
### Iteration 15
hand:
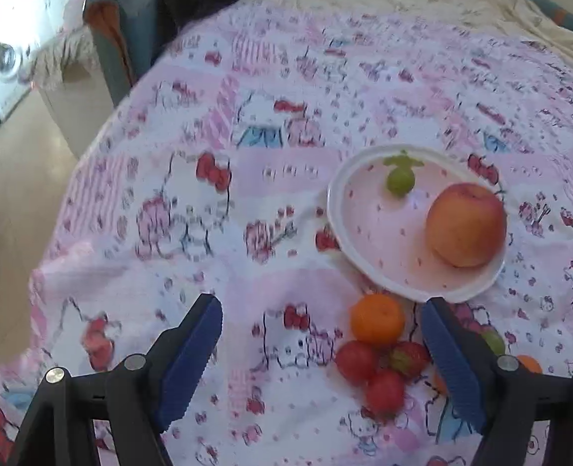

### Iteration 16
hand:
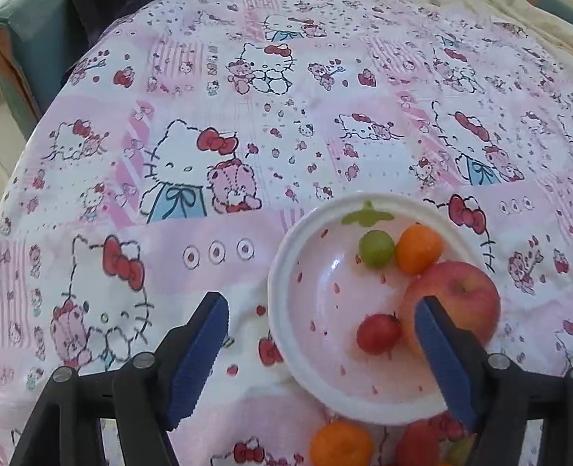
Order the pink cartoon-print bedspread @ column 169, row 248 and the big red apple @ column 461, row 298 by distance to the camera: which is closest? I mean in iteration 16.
The big red apple.
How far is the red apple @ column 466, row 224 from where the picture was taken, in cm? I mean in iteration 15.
~23.0 centimeters.
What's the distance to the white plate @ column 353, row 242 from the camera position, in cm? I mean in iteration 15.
~28.3 centimeters.
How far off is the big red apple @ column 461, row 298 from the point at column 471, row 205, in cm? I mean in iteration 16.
~14.1 centimeters.
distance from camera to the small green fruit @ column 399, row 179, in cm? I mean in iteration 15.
~31.2 centimeters.
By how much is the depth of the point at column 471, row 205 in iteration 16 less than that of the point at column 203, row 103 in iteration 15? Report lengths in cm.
8.7 centimeters.
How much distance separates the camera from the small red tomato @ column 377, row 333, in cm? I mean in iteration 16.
~21.1 centimeters.
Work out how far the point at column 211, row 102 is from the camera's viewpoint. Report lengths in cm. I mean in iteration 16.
~32.9 centimeters.
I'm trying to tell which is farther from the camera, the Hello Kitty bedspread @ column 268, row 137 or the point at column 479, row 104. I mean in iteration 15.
The point at column 479, row 104.
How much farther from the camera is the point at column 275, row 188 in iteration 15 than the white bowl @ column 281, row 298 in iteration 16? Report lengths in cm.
8.9 centimeters.
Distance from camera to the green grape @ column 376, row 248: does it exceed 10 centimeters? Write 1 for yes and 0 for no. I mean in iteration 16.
1
